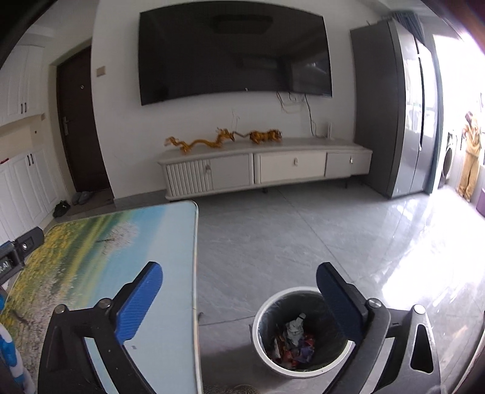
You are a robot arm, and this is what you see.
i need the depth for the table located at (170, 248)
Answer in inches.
13.1in.

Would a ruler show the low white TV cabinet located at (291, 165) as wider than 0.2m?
Yes.

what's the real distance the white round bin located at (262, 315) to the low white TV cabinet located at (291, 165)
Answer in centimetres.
113.2cm.

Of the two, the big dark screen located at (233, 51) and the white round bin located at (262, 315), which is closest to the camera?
The white round bin.

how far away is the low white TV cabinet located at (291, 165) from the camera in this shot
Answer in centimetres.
131.1cm.

